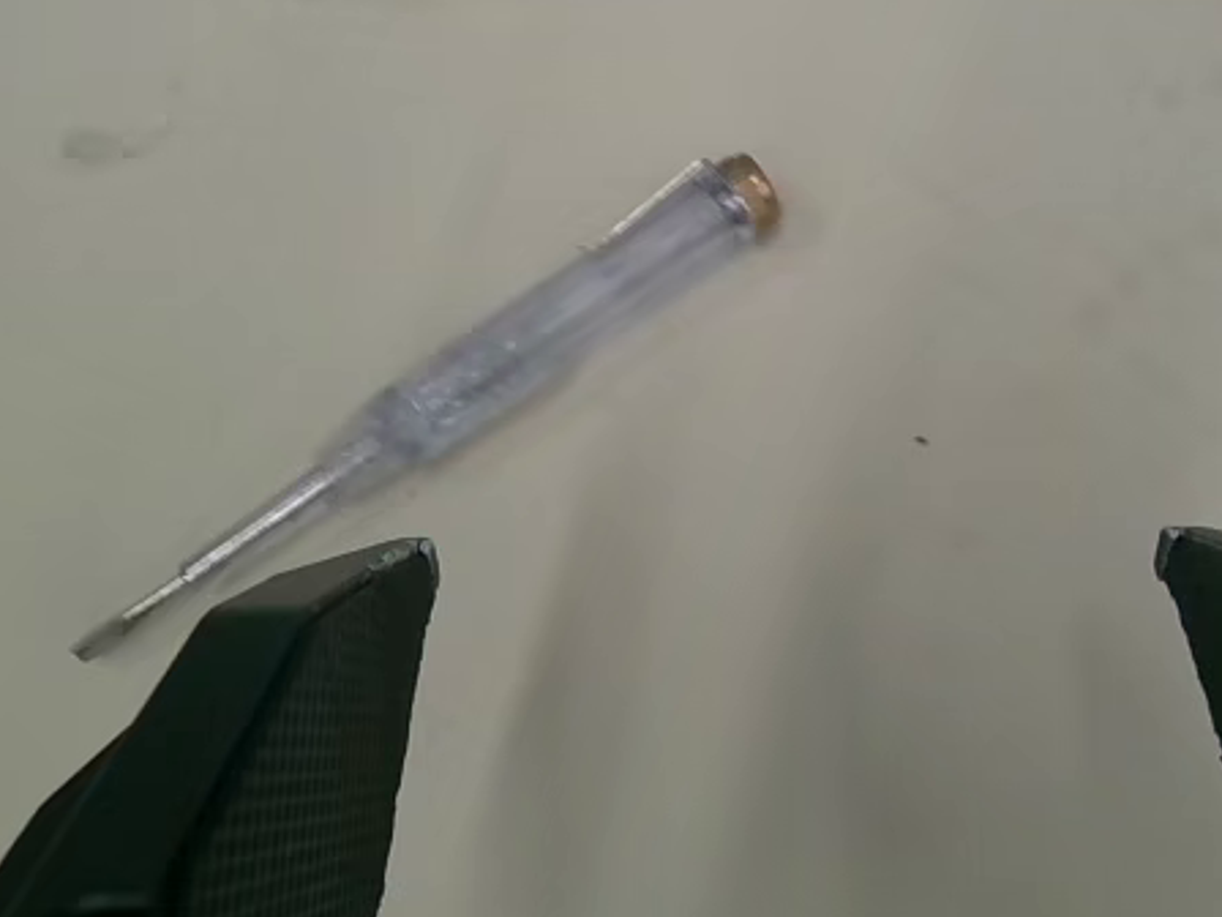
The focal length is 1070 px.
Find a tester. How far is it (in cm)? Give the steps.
Position in the image: (500, 358)
Edge pixels: (106, 651), (764, 174)
Apparent size = sqrt((764 - 106)**2 + (651 - 174)**2) = 813 px
Real size ~ 13.5 cm
Distance from the camera = focal length * real size / apparent size = 1070 * 13.5 / 813 = 17.8 cm
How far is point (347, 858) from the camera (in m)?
0.08
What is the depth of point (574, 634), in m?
0.16
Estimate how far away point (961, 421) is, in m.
0.16
